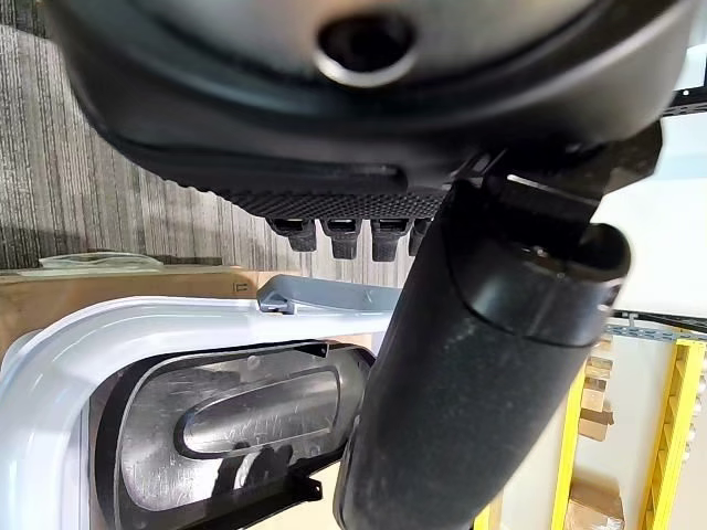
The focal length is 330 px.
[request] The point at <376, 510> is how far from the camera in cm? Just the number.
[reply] 8.3
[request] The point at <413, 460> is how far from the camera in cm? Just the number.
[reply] 7.6
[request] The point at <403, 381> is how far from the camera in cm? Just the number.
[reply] 7.4
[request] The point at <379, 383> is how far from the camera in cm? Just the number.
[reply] 7.9
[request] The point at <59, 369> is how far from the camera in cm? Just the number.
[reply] 13.9
